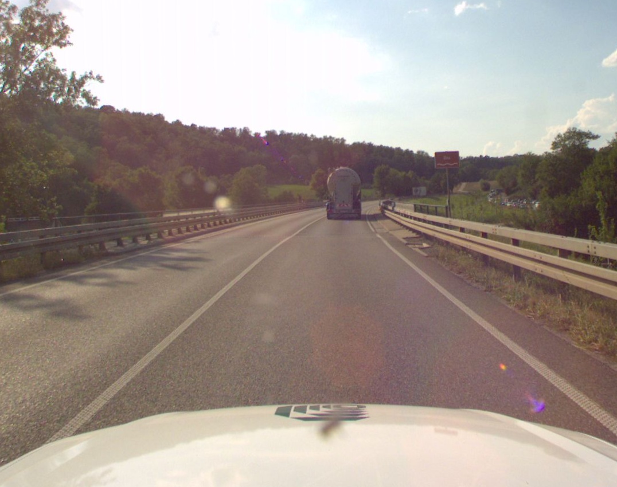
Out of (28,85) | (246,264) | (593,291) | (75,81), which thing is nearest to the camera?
(593,291)

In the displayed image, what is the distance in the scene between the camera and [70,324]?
6.90 m

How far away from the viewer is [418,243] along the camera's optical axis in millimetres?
18494

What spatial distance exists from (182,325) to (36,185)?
34.7 metres

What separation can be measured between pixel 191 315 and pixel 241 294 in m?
1.67

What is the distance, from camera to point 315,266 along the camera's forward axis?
12472 mm

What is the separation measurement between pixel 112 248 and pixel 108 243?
2458 millimetres

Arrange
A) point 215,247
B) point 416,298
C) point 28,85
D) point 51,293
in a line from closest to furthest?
1. point 416,298
2. point 51,293
3. point 215,247
4. point 28,85

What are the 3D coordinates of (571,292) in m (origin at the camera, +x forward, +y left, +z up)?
(8.22, -3.86, -0.69)

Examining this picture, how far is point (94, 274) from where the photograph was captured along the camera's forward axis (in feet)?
37.8

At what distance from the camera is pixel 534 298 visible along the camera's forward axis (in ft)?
26.1

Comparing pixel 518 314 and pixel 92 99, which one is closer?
pixel 518 314

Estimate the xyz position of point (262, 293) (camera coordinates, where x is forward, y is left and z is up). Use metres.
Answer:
(8.93, 0.73, -0.76)

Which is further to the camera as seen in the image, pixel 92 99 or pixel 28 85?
pixel 92 99

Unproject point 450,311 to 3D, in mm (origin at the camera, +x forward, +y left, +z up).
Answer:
(7327, -1847, -852)

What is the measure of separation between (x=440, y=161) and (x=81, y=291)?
48.0ft

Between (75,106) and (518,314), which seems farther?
(75,106)

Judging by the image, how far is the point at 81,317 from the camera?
290 inches

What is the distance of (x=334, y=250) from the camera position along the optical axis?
16.2 meters

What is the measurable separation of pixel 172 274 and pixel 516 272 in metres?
6.67

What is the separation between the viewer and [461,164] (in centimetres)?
2019

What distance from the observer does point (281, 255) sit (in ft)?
48.7

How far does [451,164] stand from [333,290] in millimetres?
13054
